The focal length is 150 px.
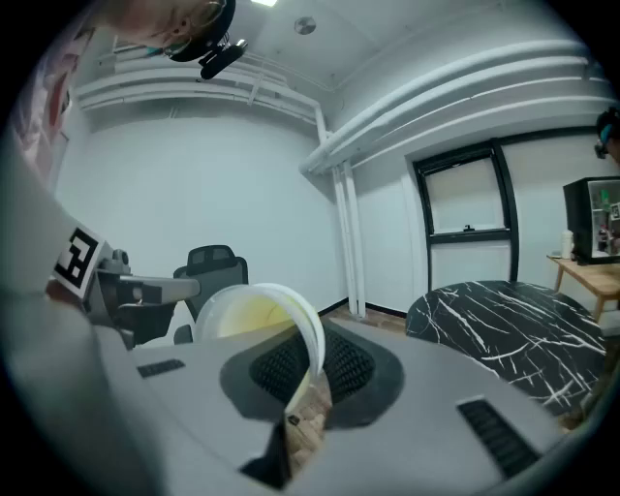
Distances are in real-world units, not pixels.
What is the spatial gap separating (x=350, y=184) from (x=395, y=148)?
2.117ft

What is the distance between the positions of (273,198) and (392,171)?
1.359m

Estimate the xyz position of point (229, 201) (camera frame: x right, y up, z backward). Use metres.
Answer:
(-0.864, 0.486, -1.336)

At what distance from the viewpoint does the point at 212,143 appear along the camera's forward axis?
1202 millimetres

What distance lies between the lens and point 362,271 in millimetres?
1681

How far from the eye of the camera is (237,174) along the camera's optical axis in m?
1.381

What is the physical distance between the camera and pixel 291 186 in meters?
1.752

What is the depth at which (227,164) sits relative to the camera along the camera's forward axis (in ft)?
4.298

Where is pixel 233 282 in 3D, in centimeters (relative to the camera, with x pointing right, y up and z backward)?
(-59.0, -25.0, -99.2)

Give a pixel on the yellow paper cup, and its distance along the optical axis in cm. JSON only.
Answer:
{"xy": [255, 311], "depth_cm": 10.8}

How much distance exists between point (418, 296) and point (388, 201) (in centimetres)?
108.6

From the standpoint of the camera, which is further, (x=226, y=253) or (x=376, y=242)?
(x=376, y=242)

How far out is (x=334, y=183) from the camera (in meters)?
1.792

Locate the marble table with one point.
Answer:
(514, 319)

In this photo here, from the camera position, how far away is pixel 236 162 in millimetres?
1369

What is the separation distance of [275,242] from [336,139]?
4.107 ft

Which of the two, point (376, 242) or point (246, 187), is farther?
point (376, 242)

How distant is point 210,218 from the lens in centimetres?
123.2

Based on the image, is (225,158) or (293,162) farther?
(293,162)
